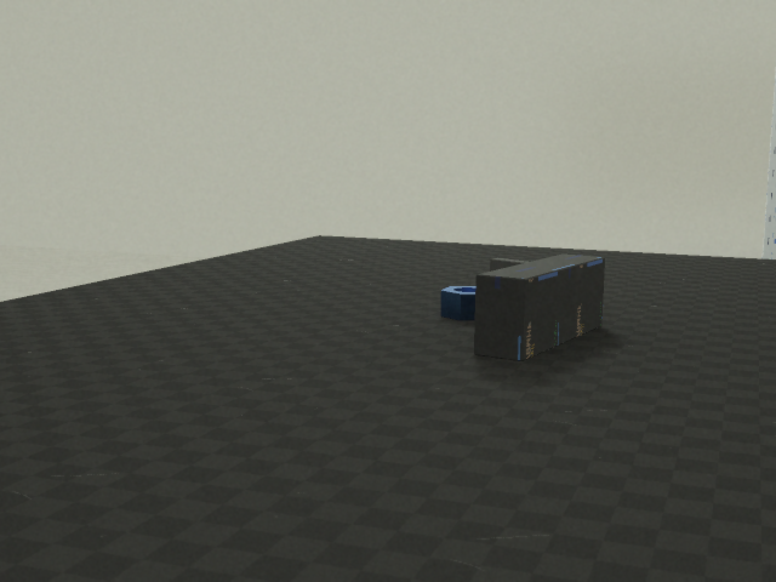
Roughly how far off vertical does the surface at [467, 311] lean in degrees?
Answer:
0°
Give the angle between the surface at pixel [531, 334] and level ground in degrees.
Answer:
90°
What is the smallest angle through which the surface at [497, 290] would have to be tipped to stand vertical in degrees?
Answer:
0°
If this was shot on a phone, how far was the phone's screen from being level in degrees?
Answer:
81°
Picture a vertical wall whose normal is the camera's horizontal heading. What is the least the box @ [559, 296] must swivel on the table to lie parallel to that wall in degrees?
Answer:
58°
